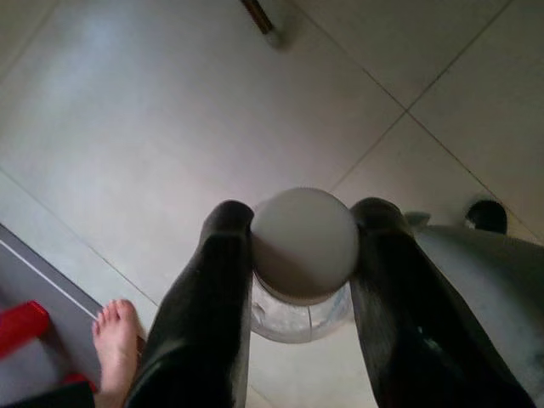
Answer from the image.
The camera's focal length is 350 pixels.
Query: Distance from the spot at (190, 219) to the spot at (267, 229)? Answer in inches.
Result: 23.2 inches
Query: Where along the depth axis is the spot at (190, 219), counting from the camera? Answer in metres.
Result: 0.650 metres
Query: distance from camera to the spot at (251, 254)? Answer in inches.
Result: 3.1 inches
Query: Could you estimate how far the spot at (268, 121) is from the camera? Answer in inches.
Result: 24.1 inches
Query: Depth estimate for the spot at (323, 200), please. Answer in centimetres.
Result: 8.7 centimetres
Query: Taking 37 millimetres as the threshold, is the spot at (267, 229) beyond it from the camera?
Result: yep
